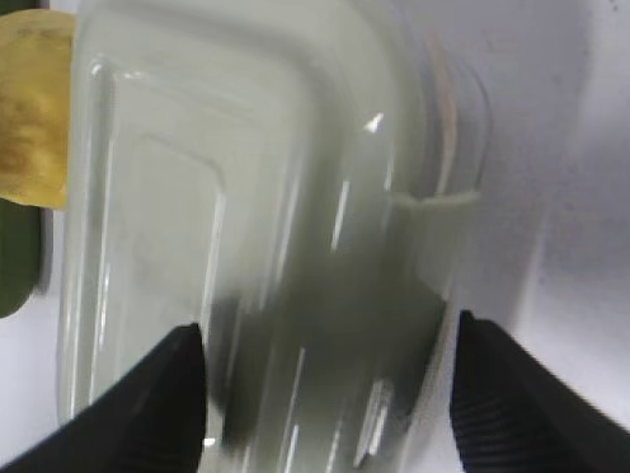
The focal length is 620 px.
Query: Tell which is farther away: the point at column 370, row 173 or the point at column 611, row 252.
(A) the point at column 370, row 173
(B) the point at column 611, row 252
Result: B
Query: Tell which is farther away: the point at column 409, row 66 or the point at column 595, row 90.
(A) the point at column 595, row 90
(B) the point at column 409, row 66
Result: A
Query: Tell which is farther away: the point at column 403, row 185 or the point at column 526, row 303.
(A) the point at column 403, row 185
(B) the point at column 526, row 303
Result: B
Query: Is distance camera to the point at column 414, row 93 smaller than 20 cm?
(A) Yes
(B) No
Result: A
